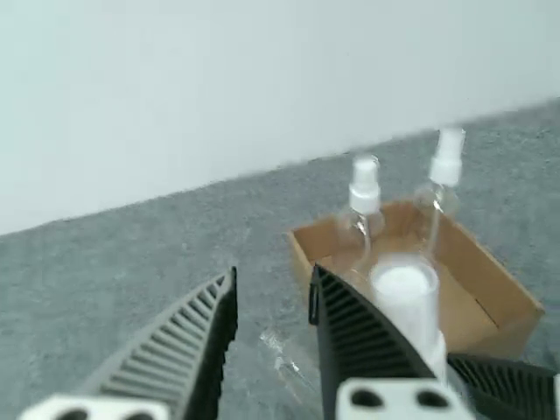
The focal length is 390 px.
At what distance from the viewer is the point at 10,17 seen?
0.35 meters

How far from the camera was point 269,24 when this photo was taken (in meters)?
0.42

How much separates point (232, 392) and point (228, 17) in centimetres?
35.3

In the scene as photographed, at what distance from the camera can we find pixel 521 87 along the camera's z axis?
58.0cm

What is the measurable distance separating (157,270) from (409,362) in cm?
35.1

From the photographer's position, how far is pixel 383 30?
0.46 meters

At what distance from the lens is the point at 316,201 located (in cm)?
45.8

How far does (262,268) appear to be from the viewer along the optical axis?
15.45 inches

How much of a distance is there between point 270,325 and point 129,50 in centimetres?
30.2

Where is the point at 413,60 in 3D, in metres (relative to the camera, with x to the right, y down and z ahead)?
(0.170, -0.192, 0.501)

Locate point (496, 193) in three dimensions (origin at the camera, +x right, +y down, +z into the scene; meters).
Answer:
(0.242, -0.021, 0.442)

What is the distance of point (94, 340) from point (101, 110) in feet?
0.79

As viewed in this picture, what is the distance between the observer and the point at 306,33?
440 millimetres

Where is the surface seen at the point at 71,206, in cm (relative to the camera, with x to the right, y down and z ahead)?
(-25.8, -0.8, 49.4)

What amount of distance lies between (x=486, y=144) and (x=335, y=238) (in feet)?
0.88

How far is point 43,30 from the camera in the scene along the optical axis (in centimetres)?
36.2

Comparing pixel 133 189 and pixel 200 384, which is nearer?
pixel 200 384

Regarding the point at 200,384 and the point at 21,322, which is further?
the point at 21,322

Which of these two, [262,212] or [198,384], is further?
[262,212]

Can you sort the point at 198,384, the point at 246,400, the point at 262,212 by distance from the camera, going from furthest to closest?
the point at 262,212 > the point at 246,400 > the point at 198,384

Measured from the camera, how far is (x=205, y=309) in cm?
10.2

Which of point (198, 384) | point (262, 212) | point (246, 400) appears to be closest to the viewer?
point (198, 384)

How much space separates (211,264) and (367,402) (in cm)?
33.8
